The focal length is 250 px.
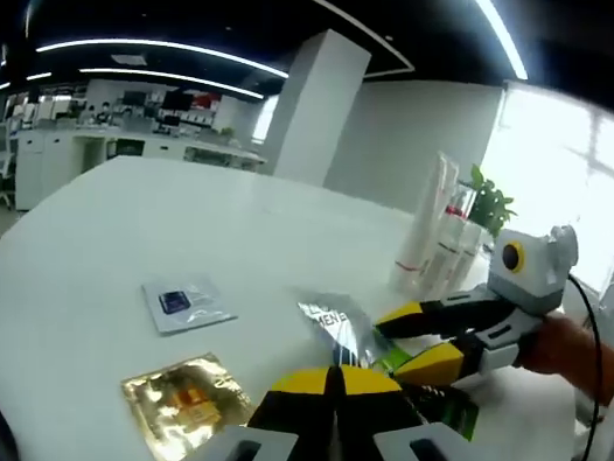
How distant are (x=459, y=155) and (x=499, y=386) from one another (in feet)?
8.811

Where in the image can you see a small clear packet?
(185, 304)

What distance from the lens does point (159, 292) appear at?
0.160m

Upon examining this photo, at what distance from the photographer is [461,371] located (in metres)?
0.122

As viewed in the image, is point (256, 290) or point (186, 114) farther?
point (186, 114)

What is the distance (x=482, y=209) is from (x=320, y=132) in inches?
90.47

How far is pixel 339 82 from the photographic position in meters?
2.617

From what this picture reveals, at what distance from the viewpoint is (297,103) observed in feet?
8.362

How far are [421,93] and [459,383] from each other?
10.968 feet

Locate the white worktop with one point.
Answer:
(85, 226)

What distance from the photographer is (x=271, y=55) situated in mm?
3438

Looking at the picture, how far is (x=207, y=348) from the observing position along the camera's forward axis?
13.0 cm

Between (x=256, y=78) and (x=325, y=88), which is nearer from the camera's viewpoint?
(x=325, y=88)

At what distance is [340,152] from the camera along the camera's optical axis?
3.599m

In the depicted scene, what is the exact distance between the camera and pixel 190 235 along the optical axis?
26.3cm

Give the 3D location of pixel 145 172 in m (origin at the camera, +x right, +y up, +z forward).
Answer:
(-0.385, 0.145, 0.487)

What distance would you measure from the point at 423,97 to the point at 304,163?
175.1 cm

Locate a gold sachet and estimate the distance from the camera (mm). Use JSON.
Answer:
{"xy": [185, 388], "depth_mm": 100}

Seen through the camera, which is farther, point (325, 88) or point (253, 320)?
point (325, 88)

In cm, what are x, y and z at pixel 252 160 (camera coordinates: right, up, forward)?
(-59.9, 76.7, 260.1)
